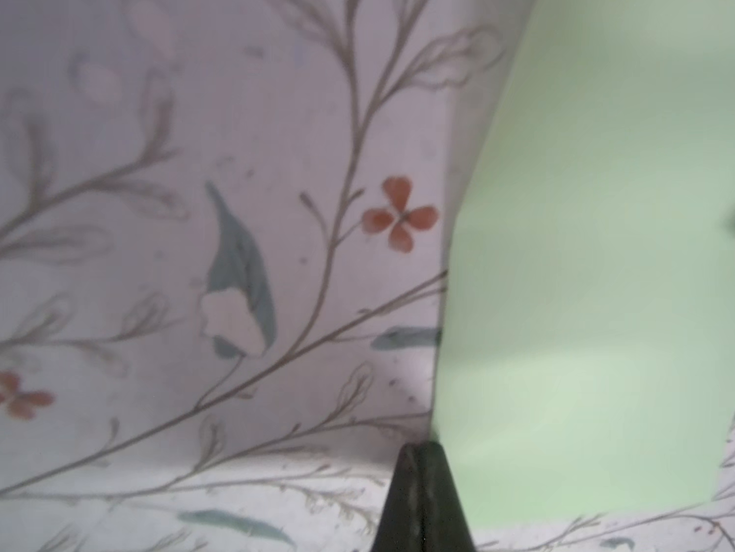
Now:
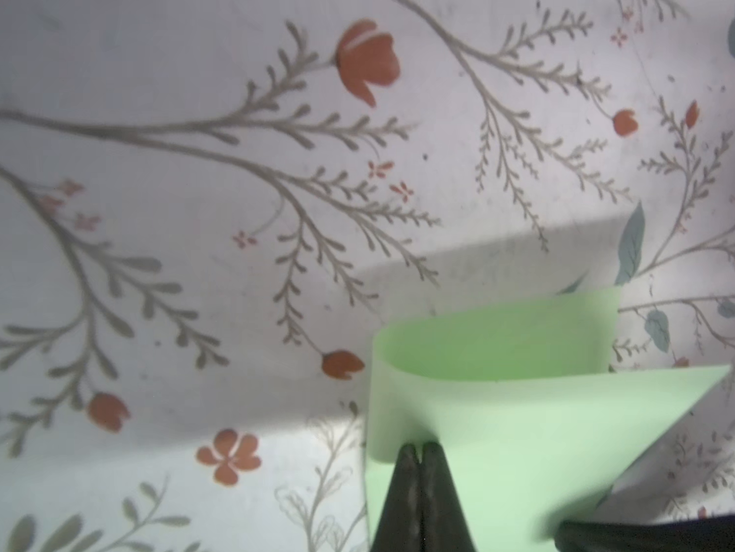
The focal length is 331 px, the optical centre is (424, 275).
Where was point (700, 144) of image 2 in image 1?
out of view
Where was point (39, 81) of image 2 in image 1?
out of view
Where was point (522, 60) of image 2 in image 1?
out of view
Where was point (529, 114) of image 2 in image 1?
out of view
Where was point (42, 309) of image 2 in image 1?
out of view
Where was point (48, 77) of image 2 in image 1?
out of view
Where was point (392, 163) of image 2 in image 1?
out of view
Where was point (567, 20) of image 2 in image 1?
out of view
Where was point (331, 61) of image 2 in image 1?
out of view
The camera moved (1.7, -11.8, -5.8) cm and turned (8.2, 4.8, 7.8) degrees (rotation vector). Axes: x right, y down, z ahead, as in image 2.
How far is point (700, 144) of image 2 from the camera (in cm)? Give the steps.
Match in image 1: out of view, so can't triangulate
Depth ≈ 11.4 cm
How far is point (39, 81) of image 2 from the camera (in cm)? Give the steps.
Match in image 1: out of view, so can't triangulate
Depth ≈ 6.3 cm
